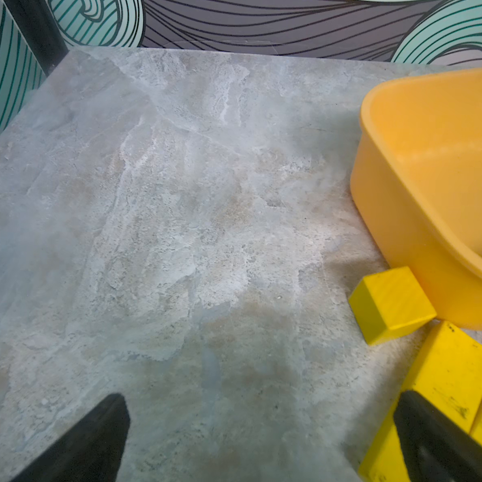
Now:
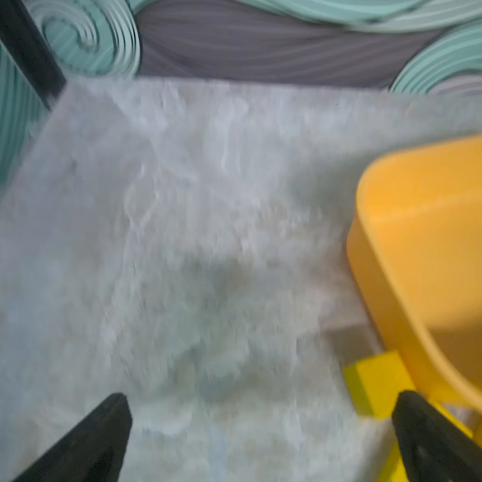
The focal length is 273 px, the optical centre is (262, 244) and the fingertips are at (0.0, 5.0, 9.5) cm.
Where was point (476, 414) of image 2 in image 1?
out of view
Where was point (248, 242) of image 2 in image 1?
[247, 183]
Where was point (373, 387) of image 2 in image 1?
[384, 298]
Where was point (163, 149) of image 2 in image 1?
[163, 104]
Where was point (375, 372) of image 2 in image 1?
[386, 284]
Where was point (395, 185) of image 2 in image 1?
[401, 113]
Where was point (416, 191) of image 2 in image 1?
[423, 127]
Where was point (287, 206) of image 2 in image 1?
[288, 154]
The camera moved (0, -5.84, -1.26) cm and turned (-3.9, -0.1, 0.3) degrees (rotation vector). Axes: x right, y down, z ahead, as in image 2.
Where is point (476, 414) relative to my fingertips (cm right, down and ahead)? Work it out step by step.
In image 1: out of view, so can't triangulate
Depth by eye ~ 17.2 cm
Right of the camera ~ 13.6 cm
Down from the camera ~ 10.0 cm
Offset = (right, down, depth) - fingertips = (13.6, 10.0, 17.2) - (0.0, 5.0, 9.5) = (13.6, 5.0, 7.7) cm
If I closed now, would that point be between the fingertips? no
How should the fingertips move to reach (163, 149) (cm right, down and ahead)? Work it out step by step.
In image 1: (163, 104)
Lens distortion: small
With the camera's turn undone = (163, 104) rotated by (3.9, 0.1, -0.3) degrees = (159, 80)
Parallax in y = 80 - 149 = -69 px
Pixels from centre = 80 - 244 = -164 px
Depth = (focal length * move down - pixels from centre * move ahead) / parallax = (273 * (-5.84) - (-164) * (-1.26)) / (-69) = (-1594.32 - 206.64) / (-69) = -1800.96 / (-69) = 26.1 cm
Right of the camera ~ -9.4 cm
Down from the camera ~ -8.5 cm
Offset = (right, down, depth) - fingertips = (-9.4, -8.5, 26.1) - (0.0, 5.0, 9.5) = (-9.4, -13.5, 16.6) cm
If I closed now, would that point be between the fingertips? no
